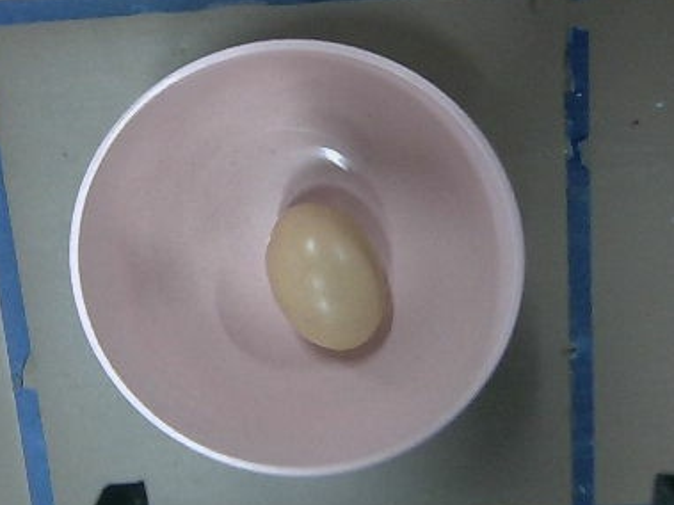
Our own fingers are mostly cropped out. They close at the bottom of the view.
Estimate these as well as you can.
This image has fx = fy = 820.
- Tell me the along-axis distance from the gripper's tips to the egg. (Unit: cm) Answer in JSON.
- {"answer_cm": 14.9}
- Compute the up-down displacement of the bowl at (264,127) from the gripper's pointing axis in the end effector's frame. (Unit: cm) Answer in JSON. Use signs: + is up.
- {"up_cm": 7.1}
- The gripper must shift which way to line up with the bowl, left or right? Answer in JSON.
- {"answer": "left"}
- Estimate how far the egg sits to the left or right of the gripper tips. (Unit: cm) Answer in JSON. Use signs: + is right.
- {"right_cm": -1.5}
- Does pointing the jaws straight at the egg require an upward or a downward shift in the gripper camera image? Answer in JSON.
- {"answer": "up"}
